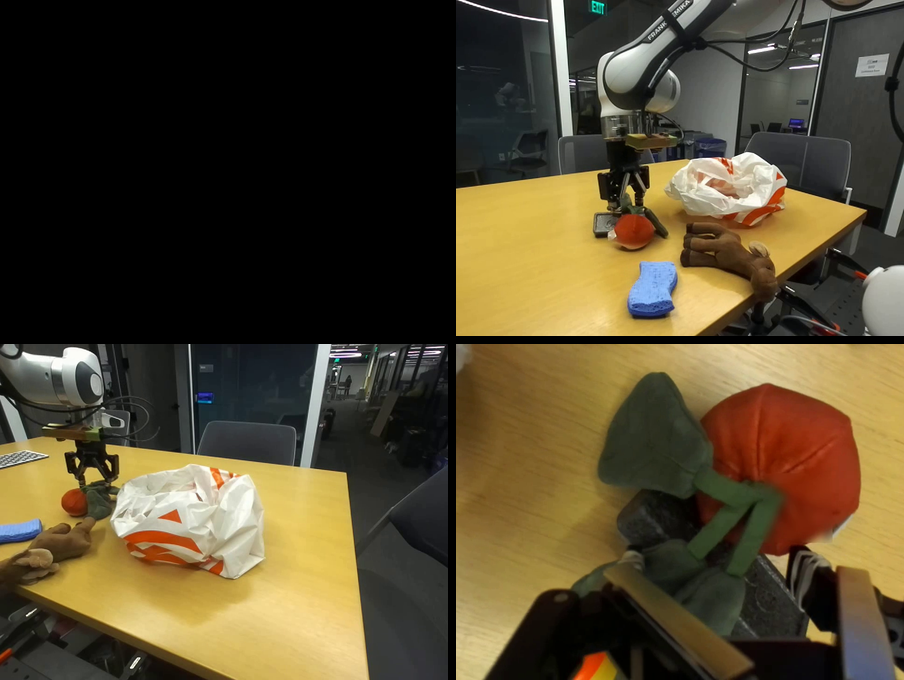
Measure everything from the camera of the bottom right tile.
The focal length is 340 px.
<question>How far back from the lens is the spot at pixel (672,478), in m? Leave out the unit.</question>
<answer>0.15</answer>
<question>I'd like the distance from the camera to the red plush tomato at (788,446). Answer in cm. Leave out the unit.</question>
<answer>14</answer>
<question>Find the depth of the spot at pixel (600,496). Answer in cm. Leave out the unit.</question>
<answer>21</answer>
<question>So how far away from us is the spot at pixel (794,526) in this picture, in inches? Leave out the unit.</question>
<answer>6</answer>
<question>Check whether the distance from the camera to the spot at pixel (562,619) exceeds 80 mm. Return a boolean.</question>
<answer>true</answer>
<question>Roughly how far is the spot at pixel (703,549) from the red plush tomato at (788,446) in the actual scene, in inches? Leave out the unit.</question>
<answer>2</answer>
